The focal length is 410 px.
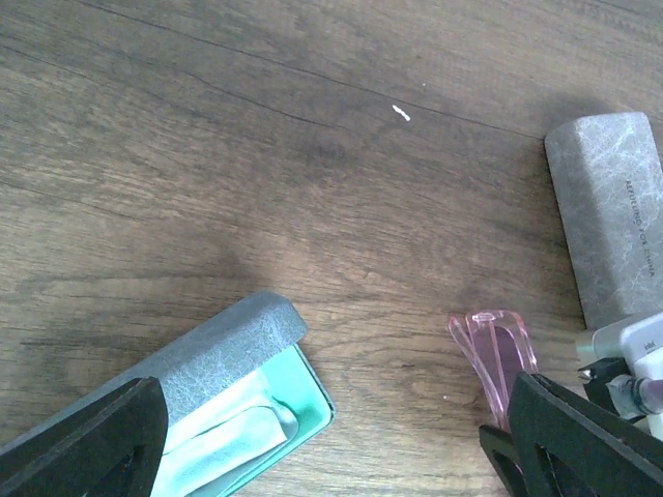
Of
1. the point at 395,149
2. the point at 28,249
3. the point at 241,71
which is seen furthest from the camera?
the point at 395,149

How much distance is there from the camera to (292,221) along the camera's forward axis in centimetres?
24.6

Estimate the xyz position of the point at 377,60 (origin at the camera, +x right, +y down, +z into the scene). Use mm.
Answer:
(28, -130, 273)

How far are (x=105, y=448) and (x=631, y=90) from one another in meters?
0.422

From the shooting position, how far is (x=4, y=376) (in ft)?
0.652

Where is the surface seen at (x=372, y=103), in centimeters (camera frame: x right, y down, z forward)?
(2.4, -9.9, 26.9)

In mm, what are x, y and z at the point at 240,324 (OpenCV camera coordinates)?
(-36, 27, 154)

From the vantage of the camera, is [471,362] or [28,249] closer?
[28,249]

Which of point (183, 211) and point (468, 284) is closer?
point (183, 211)

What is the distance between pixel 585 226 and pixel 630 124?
0.259 ft

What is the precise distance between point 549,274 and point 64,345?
12.11 inches

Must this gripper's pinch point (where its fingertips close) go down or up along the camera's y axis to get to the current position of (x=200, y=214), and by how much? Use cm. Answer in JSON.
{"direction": "up", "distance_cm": 5.6}

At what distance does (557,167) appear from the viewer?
0.290 meters

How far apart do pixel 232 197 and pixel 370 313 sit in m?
0.109

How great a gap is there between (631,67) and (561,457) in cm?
38.3

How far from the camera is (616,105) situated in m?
0.326

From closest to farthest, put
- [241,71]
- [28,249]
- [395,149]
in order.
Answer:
1. [28,249]
2. [241,71]
3. [395,149]

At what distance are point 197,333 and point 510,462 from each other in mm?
187

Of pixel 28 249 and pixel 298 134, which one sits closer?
pixel 28 249

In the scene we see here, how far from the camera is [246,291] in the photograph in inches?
9.22

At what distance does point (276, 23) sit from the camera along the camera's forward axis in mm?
257

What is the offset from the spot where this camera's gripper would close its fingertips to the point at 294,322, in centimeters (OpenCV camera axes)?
(-1.7, -0.7, 6.4)

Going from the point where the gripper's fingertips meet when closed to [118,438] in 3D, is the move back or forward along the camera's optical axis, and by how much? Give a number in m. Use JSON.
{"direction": "back", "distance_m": 0.020}

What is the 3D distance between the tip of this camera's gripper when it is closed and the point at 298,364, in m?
0.132

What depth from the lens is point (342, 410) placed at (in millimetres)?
241

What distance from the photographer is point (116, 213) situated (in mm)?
220

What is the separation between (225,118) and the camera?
24.2cm
